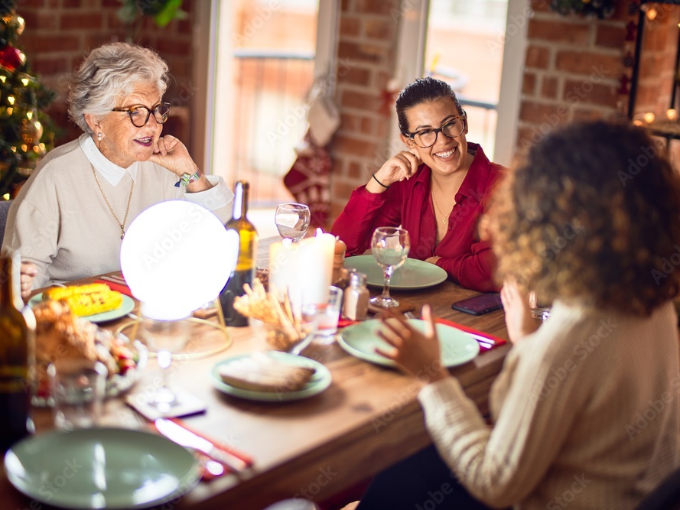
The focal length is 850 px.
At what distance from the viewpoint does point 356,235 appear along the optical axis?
2562 millimetres

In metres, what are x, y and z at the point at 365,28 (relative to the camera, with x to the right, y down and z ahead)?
(0.11, -1.02, 3.81)

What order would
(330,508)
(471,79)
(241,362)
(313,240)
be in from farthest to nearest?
(471,79), (330,508), (313,240), (241,362)

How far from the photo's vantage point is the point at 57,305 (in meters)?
1.55

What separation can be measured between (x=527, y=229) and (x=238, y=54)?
380cm

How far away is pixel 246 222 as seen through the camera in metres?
1.78

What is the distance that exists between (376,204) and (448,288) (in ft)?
1.58

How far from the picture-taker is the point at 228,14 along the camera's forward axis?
4394 millimetres

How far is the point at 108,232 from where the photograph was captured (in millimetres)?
2322

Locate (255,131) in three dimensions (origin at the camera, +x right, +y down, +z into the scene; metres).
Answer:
(-0.55, -0.80, 5.50)

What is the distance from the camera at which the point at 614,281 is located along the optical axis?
1277 mm

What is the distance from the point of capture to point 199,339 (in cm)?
169

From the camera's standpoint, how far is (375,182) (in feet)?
8.40

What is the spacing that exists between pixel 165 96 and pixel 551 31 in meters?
2.06

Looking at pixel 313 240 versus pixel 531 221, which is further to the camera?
pixel 313 240

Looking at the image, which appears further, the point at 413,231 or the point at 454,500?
the point at 413,231

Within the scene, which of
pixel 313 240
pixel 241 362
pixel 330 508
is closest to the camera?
pixel 241 362

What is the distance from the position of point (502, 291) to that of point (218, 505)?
78cm

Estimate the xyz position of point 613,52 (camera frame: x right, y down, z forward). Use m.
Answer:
(1.01, -0.75, 3.10)

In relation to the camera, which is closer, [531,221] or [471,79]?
[531,221]

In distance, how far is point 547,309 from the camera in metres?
1.96

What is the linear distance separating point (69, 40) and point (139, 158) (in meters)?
2.15

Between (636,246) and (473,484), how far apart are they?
1.47ft
